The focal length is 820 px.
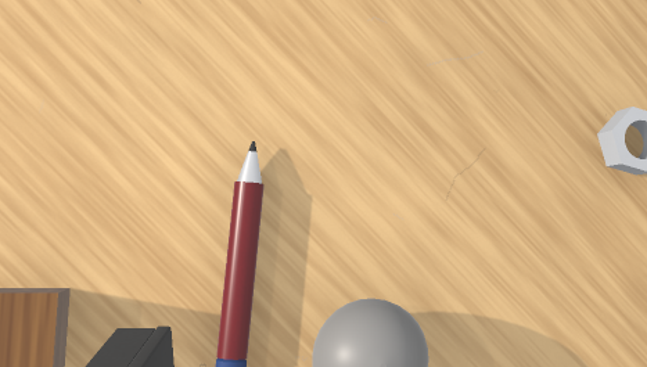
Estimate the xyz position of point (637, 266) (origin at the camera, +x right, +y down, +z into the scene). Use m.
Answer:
(0.137, 0.037, 0.350)

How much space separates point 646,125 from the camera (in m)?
0.345

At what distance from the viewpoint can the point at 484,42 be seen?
1.132ft

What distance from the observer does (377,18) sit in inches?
13.33

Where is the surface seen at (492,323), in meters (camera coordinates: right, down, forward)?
(0.070, 0.058, 0.338)

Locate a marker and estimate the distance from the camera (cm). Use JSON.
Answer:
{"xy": [240, 273], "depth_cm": 31.3}

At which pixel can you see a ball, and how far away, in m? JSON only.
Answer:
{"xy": [370, 353], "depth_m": 0.288}

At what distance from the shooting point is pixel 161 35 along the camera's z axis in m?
0.325

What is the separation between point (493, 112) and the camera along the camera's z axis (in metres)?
0.344

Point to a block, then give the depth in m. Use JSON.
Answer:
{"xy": [14, 334], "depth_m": 0.285}

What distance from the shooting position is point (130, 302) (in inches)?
12.53

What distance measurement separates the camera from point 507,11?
1.140 ft

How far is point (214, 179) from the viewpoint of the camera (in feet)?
1.067
